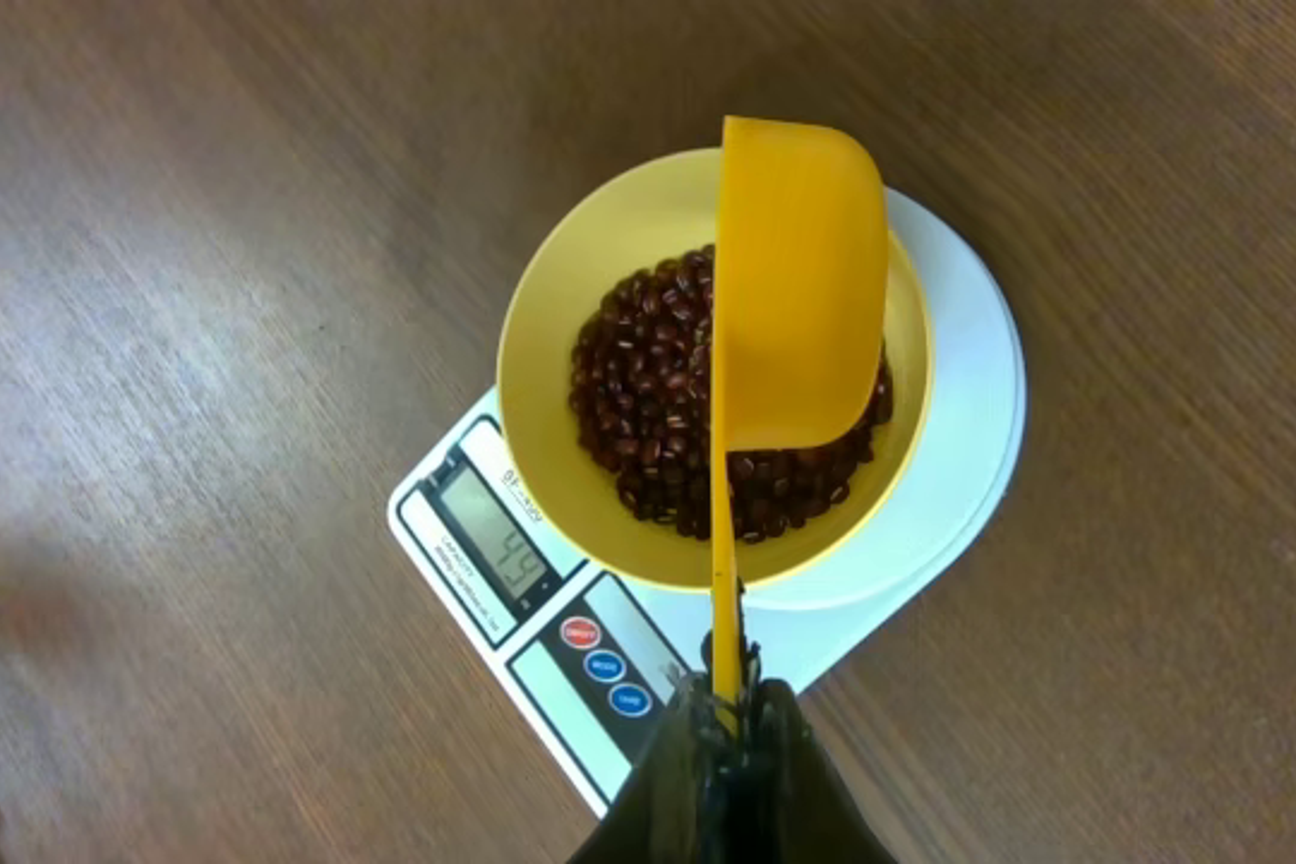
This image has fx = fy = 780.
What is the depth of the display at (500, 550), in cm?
29.5
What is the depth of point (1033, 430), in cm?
27.0
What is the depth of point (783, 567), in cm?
21.4
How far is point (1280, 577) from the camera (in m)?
0.25
